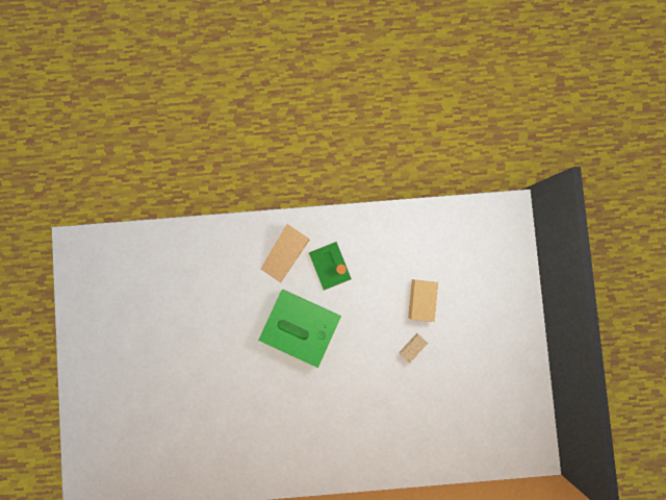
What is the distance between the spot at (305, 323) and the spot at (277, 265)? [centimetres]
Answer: 18.2
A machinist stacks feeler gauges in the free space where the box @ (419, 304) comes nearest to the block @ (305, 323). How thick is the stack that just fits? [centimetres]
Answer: 19.1
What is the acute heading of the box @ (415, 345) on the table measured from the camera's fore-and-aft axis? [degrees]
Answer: 39
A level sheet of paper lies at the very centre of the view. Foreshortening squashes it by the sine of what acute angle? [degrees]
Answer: 87
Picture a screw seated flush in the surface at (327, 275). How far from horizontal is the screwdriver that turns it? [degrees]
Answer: 90
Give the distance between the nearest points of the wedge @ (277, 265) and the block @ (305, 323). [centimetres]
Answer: 1.8
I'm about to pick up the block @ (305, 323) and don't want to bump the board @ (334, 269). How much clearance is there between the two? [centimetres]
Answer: 4.3
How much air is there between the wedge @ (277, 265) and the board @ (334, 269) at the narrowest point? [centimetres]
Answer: 1.7
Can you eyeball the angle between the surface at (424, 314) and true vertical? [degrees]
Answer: 90
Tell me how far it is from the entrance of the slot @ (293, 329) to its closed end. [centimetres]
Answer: 3.0
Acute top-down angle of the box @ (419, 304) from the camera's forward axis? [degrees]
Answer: 2
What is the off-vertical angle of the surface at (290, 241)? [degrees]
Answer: 66
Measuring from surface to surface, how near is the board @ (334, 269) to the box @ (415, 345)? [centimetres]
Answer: 23.8
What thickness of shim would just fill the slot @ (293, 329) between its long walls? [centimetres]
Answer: 2.9
